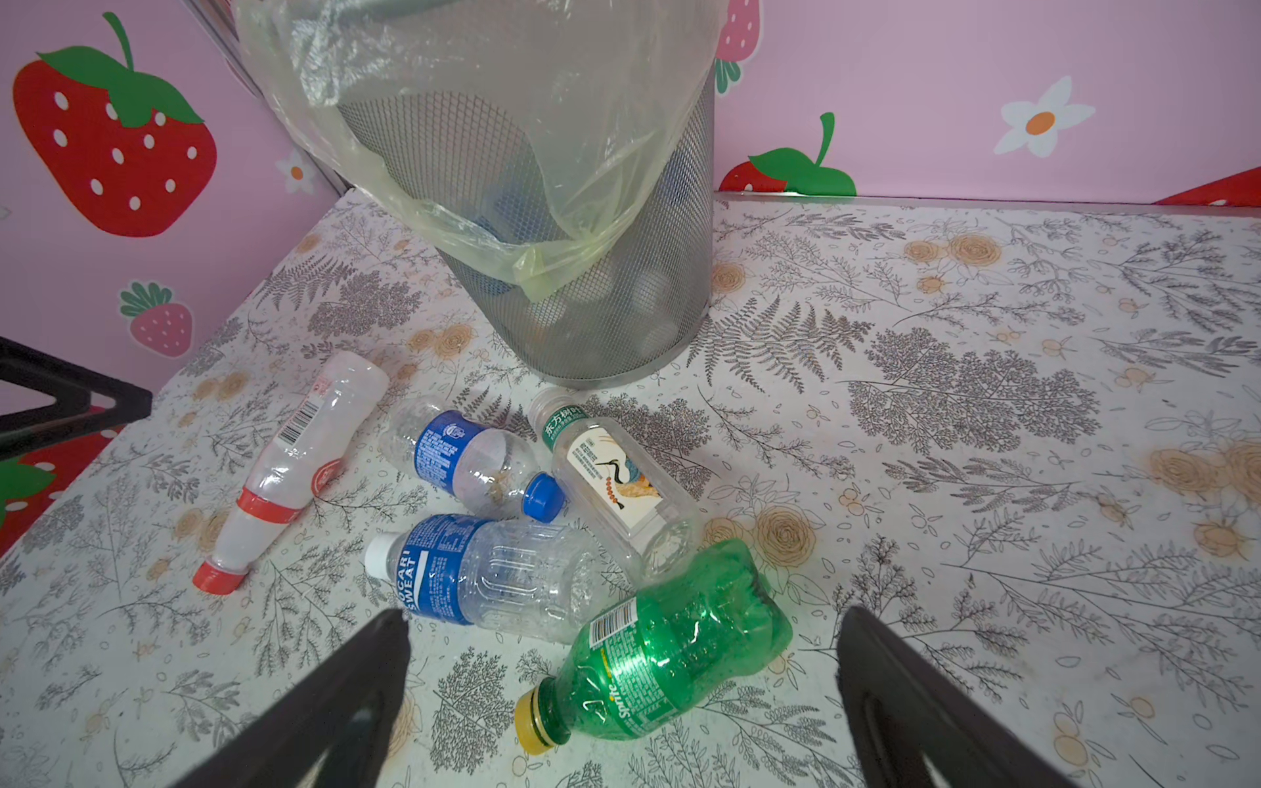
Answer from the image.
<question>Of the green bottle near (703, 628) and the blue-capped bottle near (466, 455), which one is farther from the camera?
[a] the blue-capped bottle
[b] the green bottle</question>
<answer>[a] the blue-capped bottle</answer>
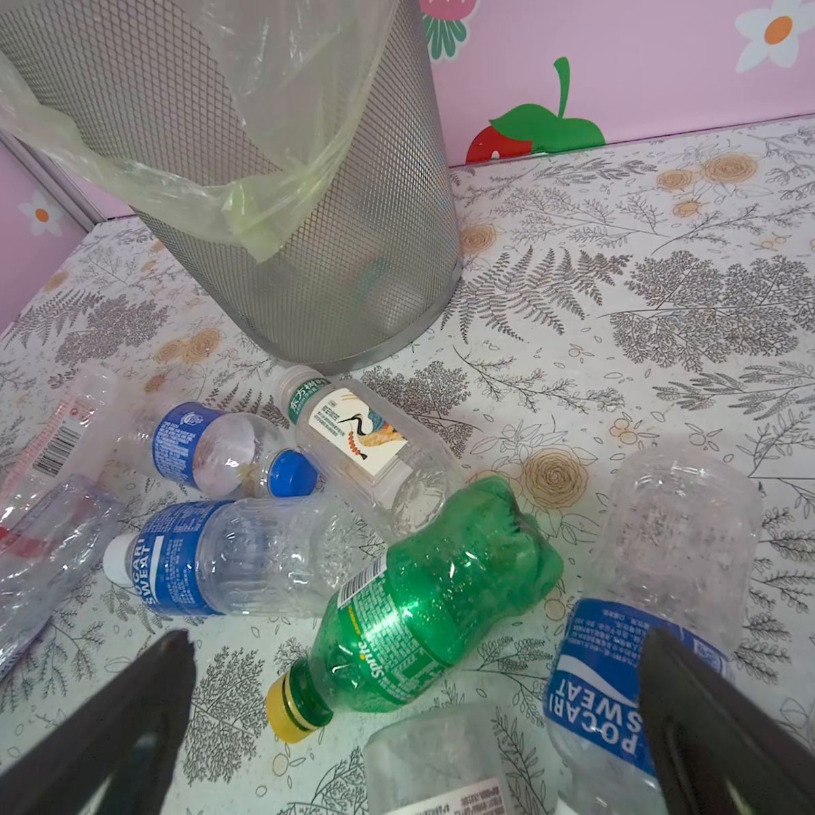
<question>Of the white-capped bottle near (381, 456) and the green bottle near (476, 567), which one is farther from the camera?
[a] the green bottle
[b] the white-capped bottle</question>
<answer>[b] the white-capped bottle</answer>
